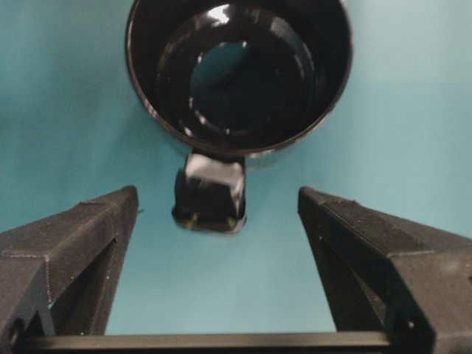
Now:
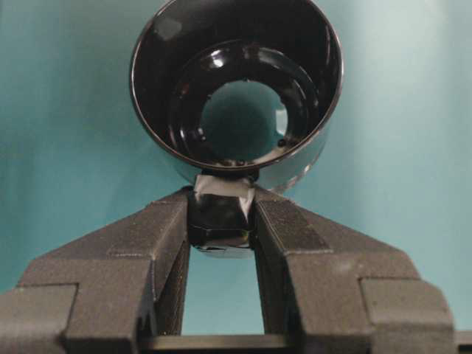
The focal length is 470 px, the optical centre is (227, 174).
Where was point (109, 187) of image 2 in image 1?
out of view
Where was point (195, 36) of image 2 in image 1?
out of view
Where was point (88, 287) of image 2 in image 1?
on the gripper
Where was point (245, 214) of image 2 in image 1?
moved
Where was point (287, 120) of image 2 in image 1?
moved
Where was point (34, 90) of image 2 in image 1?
out of view
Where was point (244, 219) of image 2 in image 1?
moved
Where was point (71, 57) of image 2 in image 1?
out of view
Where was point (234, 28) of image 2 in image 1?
out of view
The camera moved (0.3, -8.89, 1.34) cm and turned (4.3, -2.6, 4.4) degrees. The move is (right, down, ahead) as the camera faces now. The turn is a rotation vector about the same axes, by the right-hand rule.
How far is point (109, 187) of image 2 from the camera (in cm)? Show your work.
Same point in image 1: out of view, so can't triangulate
Depth by eye ≈ 21.5 cm
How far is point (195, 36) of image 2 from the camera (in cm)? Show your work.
Same point in image 1: out of view, so can't triangulate
Depth by eye ≈ 17.4 cm
